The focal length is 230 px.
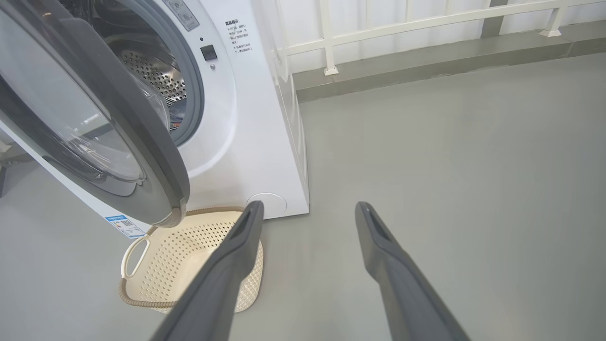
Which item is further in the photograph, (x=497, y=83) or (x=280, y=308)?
(x=497, y=83)

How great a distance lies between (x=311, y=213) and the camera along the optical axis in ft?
2.081

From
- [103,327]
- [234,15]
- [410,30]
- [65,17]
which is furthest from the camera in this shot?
[410,30]

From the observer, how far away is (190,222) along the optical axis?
0.584 meters

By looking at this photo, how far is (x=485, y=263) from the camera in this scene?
0.449 m

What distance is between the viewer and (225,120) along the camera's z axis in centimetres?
45.6

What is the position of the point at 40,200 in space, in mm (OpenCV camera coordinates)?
(-1234, 147, 1060)

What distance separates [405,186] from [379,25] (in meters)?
0.809

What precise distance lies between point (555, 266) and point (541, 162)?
0.301 m

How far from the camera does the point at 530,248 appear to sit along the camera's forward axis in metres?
0.447

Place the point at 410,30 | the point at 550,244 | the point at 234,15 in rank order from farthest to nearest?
the point at 410,30, the point at 550,244, the point at 234,15

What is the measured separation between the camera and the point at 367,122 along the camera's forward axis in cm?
88.7

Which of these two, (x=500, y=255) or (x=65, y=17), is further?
(x=500, y=255)

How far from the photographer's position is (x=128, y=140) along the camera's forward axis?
237 mm

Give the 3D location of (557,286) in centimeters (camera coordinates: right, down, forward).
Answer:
(46.4, 21.0, 39.1)

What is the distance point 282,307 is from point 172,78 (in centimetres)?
65.9

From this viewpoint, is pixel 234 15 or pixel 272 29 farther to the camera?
pixel 272 29

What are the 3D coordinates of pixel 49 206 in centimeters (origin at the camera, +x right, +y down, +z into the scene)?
(-111.9, 16.6, 100.1)

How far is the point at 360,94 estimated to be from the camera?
3.445 ft

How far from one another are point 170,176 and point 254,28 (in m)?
0.240

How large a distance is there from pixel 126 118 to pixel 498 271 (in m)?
0.636

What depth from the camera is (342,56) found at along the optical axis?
117.3 centimetres

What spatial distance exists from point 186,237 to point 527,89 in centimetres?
122.5
